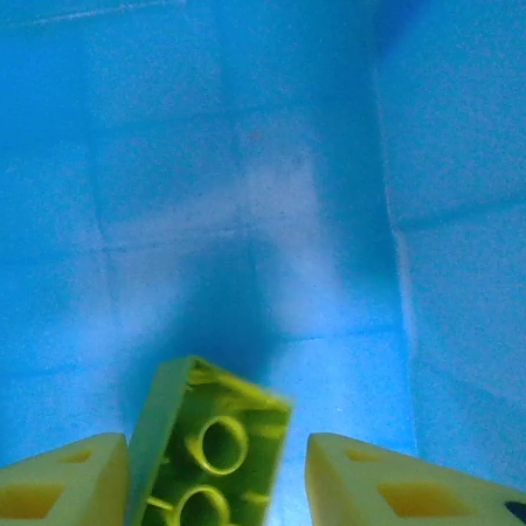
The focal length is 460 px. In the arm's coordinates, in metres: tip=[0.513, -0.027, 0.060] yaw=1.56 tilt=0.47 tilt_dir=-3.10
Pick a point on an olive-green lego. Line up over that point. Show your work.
Olive-green lego: at (202, 468)
Spot straight below the gripper: (217, 436)
Offset right in the image ≈ -0.003 m
Offset up in the image ≈ -0.006 m
Image right, in the arm's axes = (cos(yaw), sin(yaw)) = (cos(1.56), sin(1.56)) = (0.011, 1.000)
Image up, in the arm's axes = (-sin(yaw), cos(yaw)) = (-1.000, 0.011)
Move = offset right × image right + offset up × image up = -0.003 × (0.011, 1.000) + (-0.006) × (-1.000, 0.011) = (0.006, -0.003) m
New position = tip + move = (0.513, -0.027) + (0.006, -0.003) = (0.519, -0.030) m
Distance to move = √(0.006² + (-0.003)²) = 0.007 m
Already lined up (within 0.02 m)? 0.007 < 0.02, so yes
